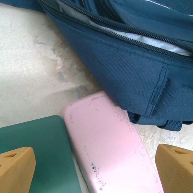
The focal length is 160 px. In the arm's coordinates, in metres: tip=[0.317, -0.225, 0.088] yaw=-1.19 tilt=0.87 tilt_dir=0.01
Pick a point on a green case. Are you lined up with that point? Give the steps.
Green case: pixel (25, 140)
Where the gripper would land if lowered vertically: (71, 151)
Gap right in the image ≈ -0.038 m
Gap up in the image ≈ 0.008 m
Image right, in the arm's axes = (cos(yaw), sin(yaw)) = (cos(-1.19), sin(-1.19)) = (0.372, -0.928)
Image up, in the arm's axes = (-sin(yaw), cos(yaw)) = (0.928, 0.372)
Move = gap right * image right + gap up * image up = -0.038 * (0.372, -0.928) + 0.008 * (0.928, 0.372) = (-0.007, 0.038) m
New position = tip + move = (0.317, -0.225) + (-0.007, 0.038) = (0.310, -0.187) m
Length of the move = sqrt((-0.007)^2 + 0.038^2) = 0.039 m
Lined up (within 0.02 m)? 0.039 >= 0.02, so no
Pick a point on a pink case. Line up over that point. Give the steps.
Pink case: pixel (110, 148)
Where the gripper would land if lowered vertically: (71, 151)
Gap right in the image ≈ 0.035 m
Gap up in the image ≈ 0.002 m
Image right, in the arm's axes = (cos(yaw), sin(yaw)) = (cos(-1.19), sin(-1.19)) = (0.372, -0.928)
Image up, in the arm's axes = (-sin(yaw), cos(yaw)) = (0.928, 0.372)
Move = gap right * image right + gap up * image up = 0.035 * (0.372, -0.928) + 0.002 * (0.928, 0.372) = (0.015, -0.032) m
New position = tip + move = (0.317, -0.225) + (0.015, -0.032) = (0.332, -0.257) m
Length of the move = sqrt(0.015^2 + (-0.032)^2) = 0.035 m
Already lined up (within 0.02 m)? 0.035 >= 0.02, so no
